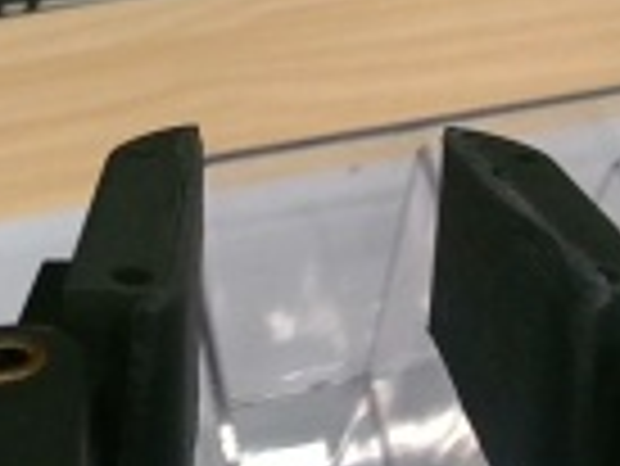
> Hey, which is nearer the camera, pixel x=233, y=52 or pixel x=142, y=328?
pixel x=142, y=328
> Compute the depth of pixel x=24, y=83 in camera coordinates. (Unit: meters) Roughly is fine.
0.32
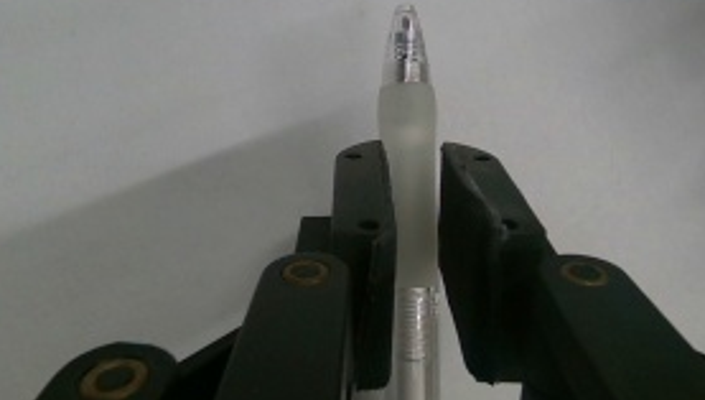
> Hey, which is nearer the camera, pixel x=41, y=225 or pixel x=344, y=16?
pixel x=41, y=225
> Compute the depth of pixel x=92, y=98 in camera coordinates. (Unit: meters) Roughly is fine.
0.10
